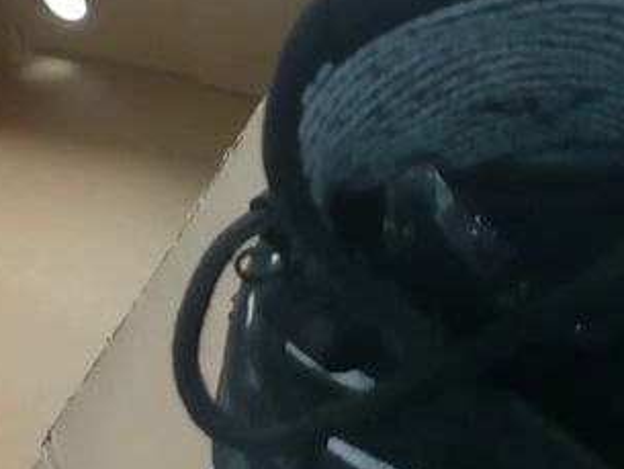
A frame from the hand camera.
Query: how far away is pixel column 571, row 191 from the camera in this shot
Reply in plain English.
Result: The range from the camera to pixel column 571, row 191 is 16.0cm.
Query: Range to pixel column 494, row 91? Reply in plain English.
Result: Relative to the camera, pixel column 494, row 91 sits at a depth of 15.3cm.
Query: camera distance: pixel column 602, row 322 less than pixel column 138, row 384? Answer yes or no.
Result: Yes.
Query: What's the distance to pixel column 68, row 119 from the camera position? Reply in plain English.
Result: The estimated depth of pixel column 68, row 119 from the camera is 62.8cm.
